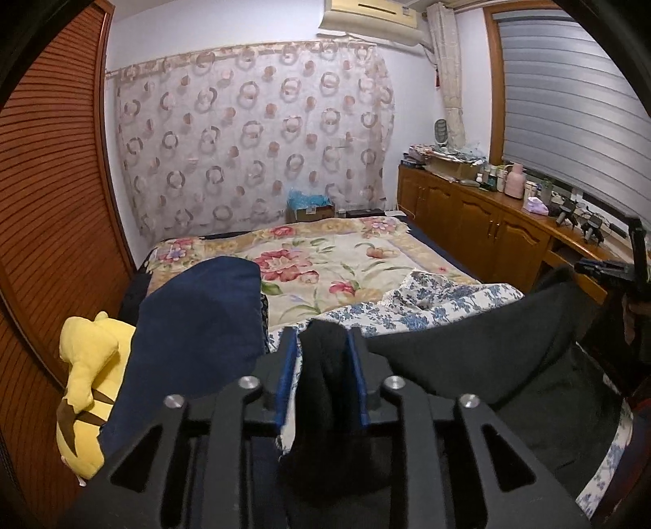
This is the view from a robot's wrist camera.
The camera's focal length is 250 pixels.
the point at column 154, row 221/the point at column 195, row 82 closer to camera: The point at column 195, row 82
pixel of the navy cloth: column 195, row 326
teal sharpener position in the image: Not in this picture
